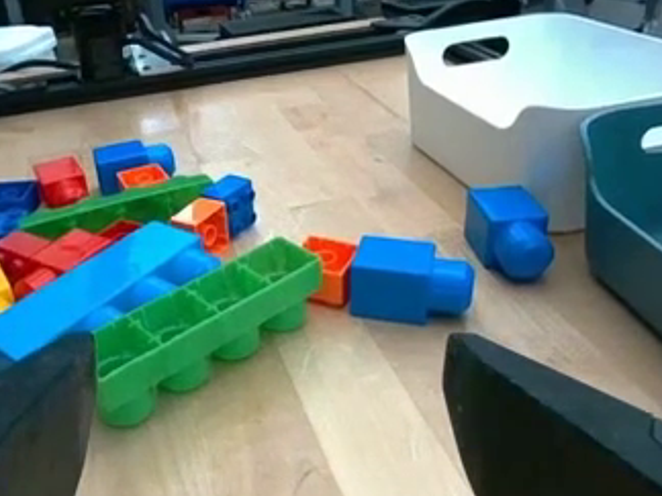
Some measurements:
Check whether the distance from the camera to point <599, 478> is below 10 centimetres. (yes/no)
yes

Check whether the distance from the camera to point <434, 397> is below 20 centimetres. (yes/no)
no

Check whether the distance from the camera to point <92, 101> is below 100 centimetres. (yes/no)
yes

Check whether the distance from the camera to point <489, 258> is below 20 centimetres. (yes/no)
no

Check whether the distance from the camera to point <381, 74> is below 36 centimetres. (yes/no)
no

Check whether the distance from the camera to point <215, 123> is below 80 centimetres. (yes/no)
yes

